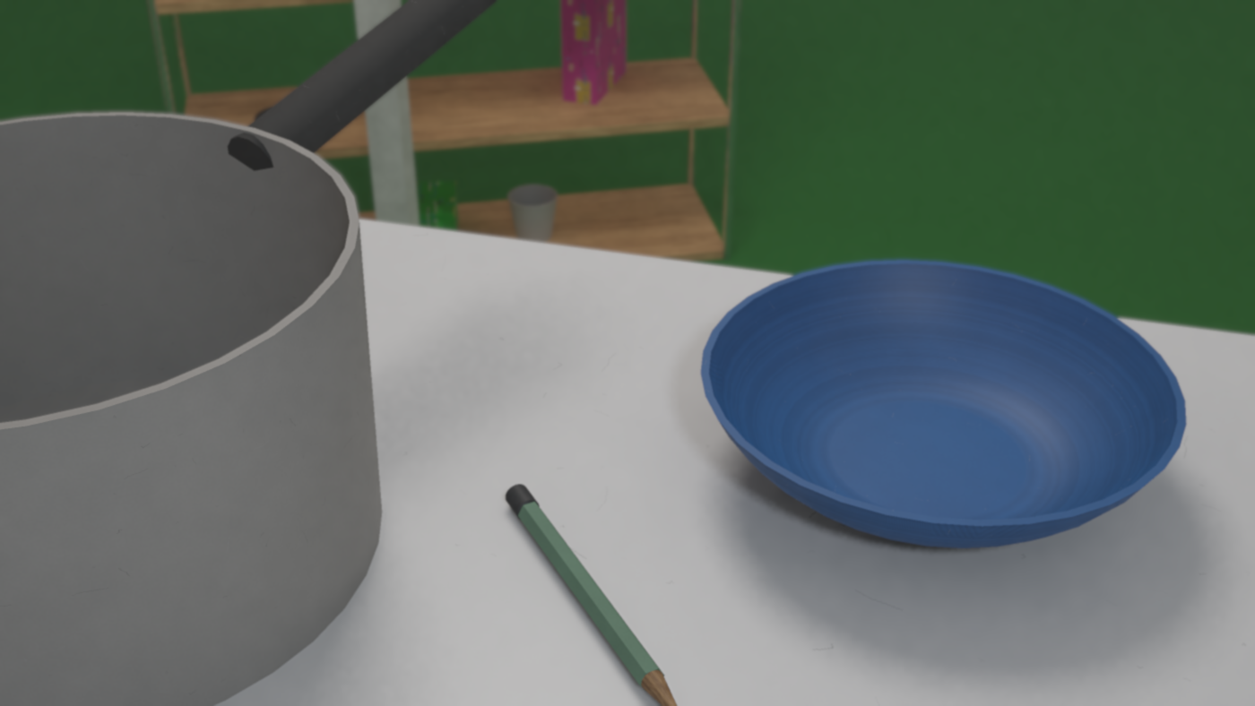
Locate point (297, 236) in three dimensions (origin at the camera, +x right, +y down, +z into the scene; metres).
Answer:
(-0.117, -0.041, 0.528)

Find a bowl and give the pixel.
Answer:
[942,400]

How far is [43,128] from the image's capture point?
530 mm

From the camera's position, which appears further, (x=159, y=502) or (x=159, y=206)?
(x=159, y=206)

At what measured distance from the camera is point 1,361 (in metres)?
0.563

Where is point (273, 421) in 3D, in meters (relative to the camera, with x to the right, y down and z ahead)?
(-0.099, 0.019, 0.418)

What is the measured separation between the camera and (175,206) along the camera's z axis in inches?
21.58

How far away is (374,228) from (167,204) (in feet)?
0.539

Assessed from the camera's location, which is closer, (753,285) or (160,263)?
(160,263)

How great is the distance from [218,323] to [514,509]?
0.145 meters

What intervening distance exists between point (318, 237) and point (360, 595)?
0.408 feet

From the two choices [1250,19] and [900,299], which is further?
[1250,19]

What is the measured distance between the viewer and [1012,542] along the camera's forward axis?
1.550 ft

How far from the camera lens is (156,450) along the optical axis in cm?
39.1

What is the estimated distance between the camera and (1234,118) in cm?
306.3

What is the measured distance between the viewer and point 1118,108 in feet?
10.189

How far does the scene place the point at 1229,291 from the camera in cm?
246.7

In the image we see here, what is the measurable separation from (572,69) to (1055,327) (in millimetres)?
1934
